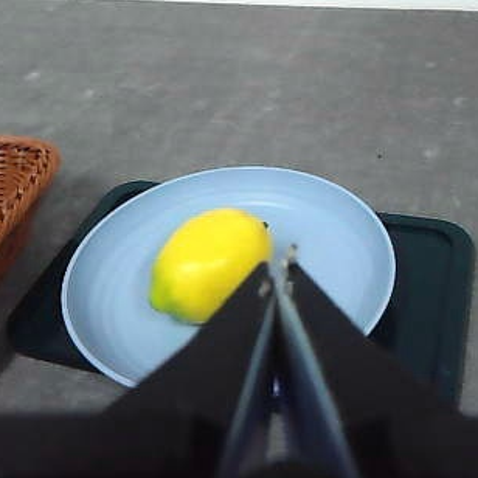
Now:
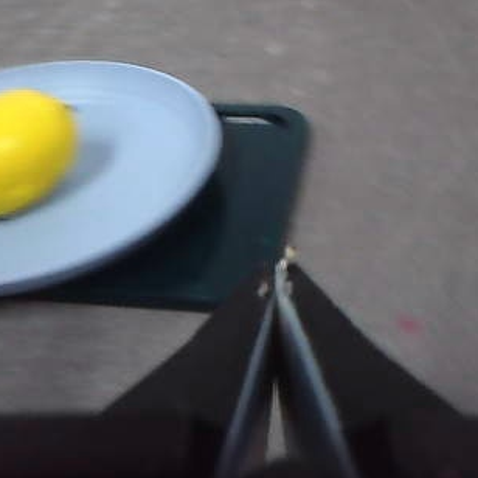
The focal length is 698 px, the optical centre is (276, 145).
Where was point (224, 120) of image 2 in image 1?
[391, 232]
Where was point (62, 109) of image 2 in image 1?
[262, 228]
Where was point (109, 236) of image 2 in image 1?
hidden
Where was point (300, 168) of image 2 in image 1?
[468, 290]
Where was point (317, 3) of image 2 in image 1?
[468, 103]
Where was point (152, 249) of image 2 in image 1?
hidden
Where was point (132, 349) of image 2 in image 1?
hidden
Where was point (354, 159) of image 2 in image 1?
out of view
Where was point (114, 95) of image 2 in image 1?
[292, 202]
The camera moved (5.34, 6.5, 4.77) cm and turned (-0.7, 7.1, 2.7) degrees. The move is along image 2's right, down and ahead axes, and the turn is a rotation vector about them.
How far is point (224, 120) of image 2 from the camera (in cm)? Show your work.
In image 1: (391, 232)
Lens distortion: small
Without the rotation = (391, 232) rotated by (0.7, -7.1, -2.7) degrees = (307, 219)
Parallax in y = 219 − 120 = 99 px
Pixels from centre = 219 − 145 = 74 px
Depth = (focal length × move down − pixels from centre × move ahead) ÷ parallax = (698 × 6.5 − 74 × 4.77) ÷ 99 = (4537 − 352.98) ÷ 99 = 4184.02 ÷ 99 = 42.3 cm
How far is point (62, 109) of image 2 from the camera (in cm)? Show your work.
In image 1: (262, 228)
Lens distortion: small
Without the rotation = (262, 228) rotated by (0.7, -7.1, -2.7) degrees = (179, 223)
Parallax in x = 179 − 62 = 117 px
Pixels from centre = 179 − 276 = -97 px
Depth = (focal length × move right − pixels from centre × move ahead) ÷ parallax = (698 × 5.34 − (-97) × 4.77) ÷ 117 = (3727.32 − (-462.69)) ÷ 117 = 4190.01 ÷ 117 = 35.8 cm
